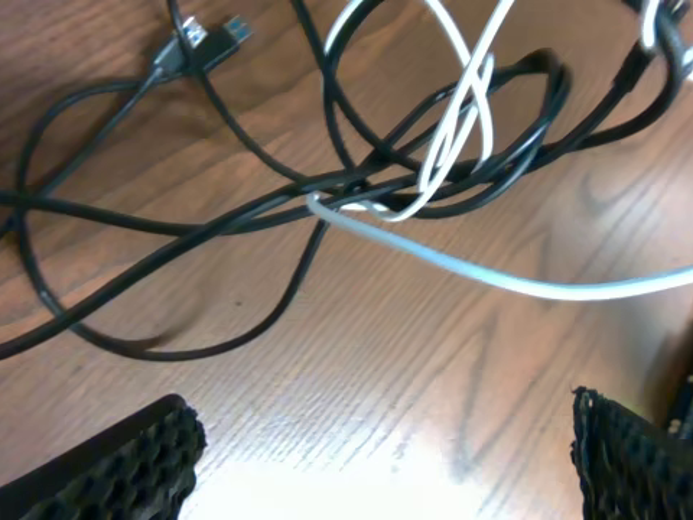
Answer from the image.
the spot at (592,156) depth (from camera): 0.39 m
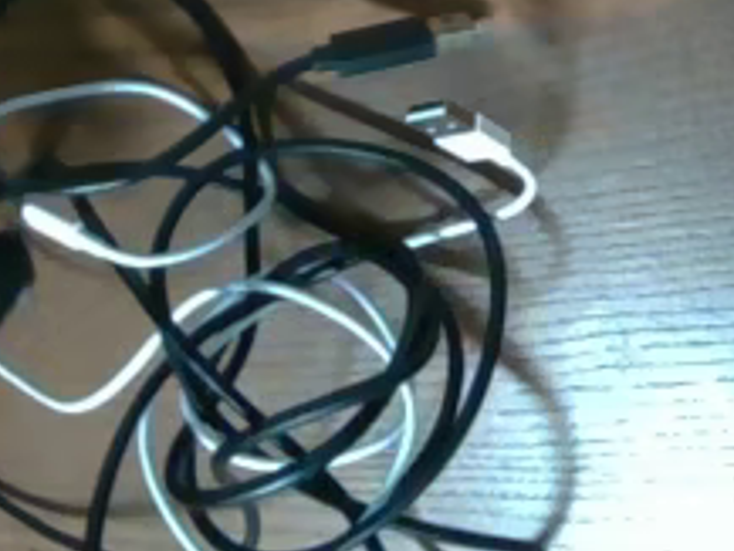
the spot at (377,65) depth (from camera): 0.31 m
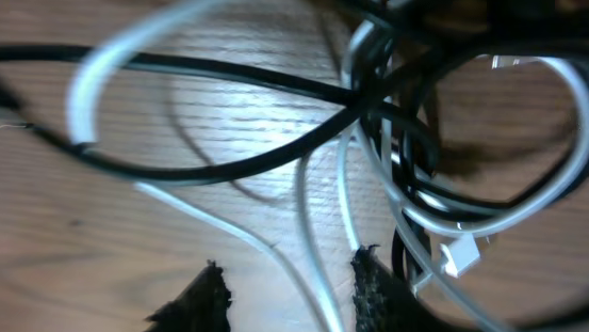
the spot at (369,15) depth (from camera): 0.11 m
